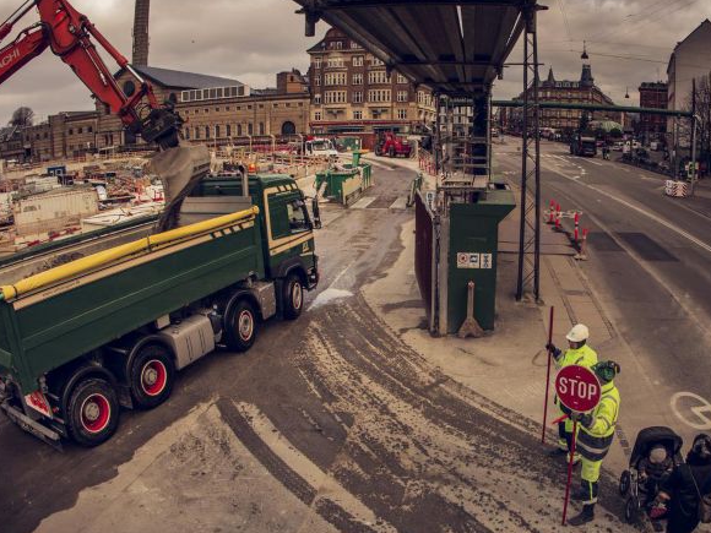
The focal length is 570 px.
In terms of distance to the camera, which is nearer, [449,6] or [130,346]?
[130,346]

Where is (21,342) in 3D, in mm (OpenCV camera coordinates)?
(-4433, 1019, 8587)

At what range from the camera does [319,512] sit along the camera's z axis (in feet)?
25.0

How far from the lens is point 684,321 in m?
13.9

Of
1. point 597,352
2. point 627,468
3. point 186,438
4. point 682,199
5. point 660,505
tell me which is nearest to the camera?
point 660,505

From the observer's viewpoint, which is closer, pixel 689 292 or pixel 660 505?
pixel 660 505

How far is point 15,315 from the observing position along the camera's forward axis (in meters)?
8.46

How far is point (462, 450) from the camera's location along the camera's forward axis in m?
8.72

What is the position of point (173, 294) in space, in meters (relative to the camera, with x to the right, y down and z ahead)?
(-3.20, 0.50, 10.99)

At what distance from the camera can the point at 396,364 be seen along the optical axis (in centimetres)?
1202

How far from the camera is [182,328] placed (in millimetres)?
11147

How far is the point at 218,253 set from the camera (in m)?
12.0

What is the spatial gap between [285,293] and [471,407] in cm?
588

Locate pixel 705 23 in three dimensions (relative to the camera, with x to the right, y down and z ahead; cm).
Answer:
(4122, -2866, 6076)

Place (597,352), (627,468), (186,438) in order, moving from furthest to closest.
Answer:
(597,352) > (186,438) > (627,468)

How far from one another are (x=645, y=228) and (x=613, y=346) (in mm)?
15540

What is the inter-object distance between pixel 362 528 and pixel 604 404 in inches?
134

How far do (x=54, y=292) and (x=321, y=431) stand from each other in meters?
4.45

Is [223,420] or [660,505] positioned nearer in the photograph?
[660,505]

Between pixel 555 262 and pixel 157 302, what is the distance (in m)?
14.1

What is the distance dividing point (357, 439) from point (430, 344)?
13.7 feet

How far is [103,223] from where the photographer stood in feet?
75.2

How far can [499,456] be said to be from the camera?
27.8 ft
